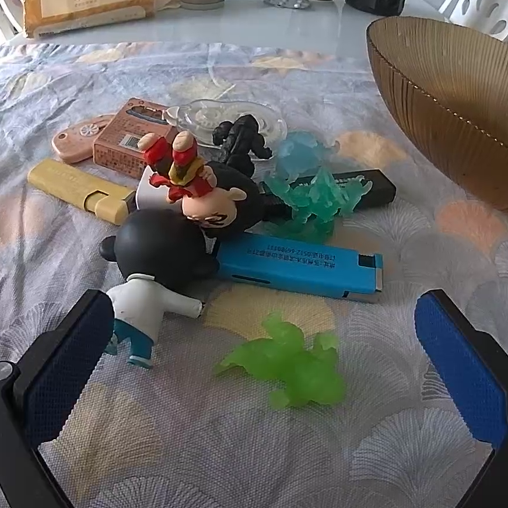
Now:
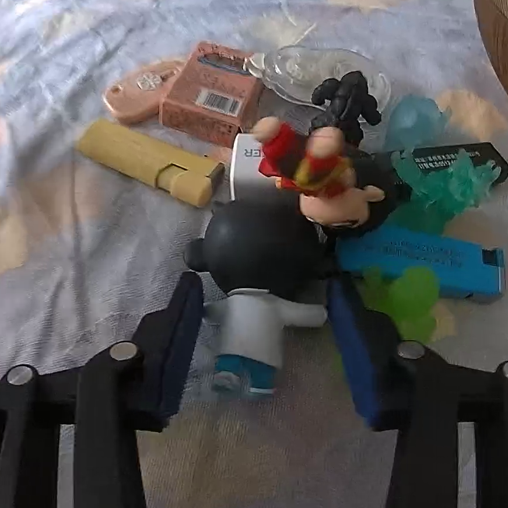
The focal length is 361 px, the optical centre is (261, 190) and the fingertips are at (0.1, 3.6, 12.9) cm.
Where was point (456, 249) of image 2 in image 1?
[331, 253]
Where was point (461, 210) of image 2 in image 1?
[333, 218]
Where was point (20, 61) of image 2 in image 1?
out of view
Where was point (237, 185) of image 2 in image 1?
[140, 199]
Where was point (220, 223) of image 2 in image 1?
[125, 227]
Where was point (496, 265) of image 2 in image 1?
[372, 267]
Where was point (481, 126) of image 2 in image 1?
[376, 159]
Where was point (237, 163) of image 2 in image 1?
[142, 185]
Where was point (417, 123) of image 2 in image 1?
[294, 152]
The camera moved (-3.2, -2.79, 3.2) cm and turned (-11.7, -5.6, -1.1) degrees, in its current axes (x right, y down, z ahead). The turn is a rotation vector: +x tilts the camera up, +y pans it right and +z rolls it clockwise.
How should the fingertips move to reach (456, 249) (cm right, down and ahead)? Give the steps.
In image 1: (331, 253)
Lens distortion: too large to triangulate
Estimated depth ≈ 13.2 cm
Right of the camera ≈ 8.1 cm
Down from the camera ≈ 2.4 cm
Offset = (right, down, depth) - fingertips = (8.1, 2.4, 13.2) - (0.1, 3.6, 12.9) = (8.0, -1.2, 0.3) cm
Between the fingers? no
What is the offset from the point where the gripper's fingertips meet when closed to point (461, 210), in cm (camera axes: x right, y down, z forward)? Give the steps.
In image 1: (333, 218)
Lens distortion: too large to triangulate
Estimated depth ≈ 12.9 cm
Right of the camera ≈ 8.1 cm
Down from the camera ≈ 0.8 cm
Offset = (right, down, depth) - fingertips = (8.1, 0.8, 12.9) - (0.1, 3.6, 12.9) = (8.0, -2.8, 0.0) cm
Between the fingers? no
